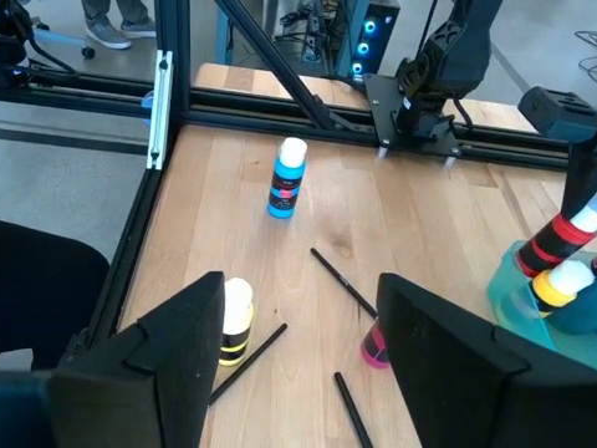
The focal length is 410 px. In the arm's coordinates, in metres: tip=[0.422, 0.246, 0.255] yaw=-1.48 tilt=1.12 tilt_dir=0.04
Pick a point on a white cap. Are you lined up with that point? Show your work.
White cap: at (593, 214)
Spot straight below the gripper: below the picture
Gap right in the picture ~ 0.275 m
Gap up in the picture ~ 0.172 m
Picture right, in the arm's axes = (cos(yaw), sin(yaw)) = (cos(-1.48), sin(-1.48)) = (0.091, -0.996)
Picture up, in the arm's axes = (-sin(yaw), cos(yaw)) = (0.996, 0.091)
Move = gap right * picture right + gap up * picture up = 0.275 * (0.091, -0.996) + 0.172 * (0.996, 0.091) = (0.196, -0.258) m
Goal = tip + move = (0.422, 0.246) + (0.196, -0.258) = (0.618, -0.012) m
Length of the move = sqrt(0.196**2 + (-0.258)**2) = 0.324 m
Lined up (within 0.02 m)? 0.324 >= 0.02, so no
